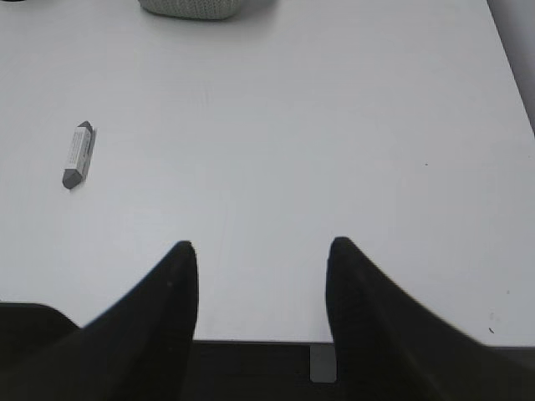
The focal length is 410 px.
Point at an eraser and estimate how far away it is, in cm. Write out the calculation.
Location: (78, 155)
Endpoints: (71, 189), (88, 121)
Size in pixels = sqrt((88 - 71)^2 + (189 - 121)^2) = 70 px
Real size ≈ 6.5 cm
Depth = focal length * real size / size in pixels = 410 * 6.5 / 70 = 38.1 cm
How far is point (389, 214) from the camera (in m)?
0.357
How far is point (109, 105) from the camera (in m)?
0.404
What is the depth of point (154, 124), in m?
0.394
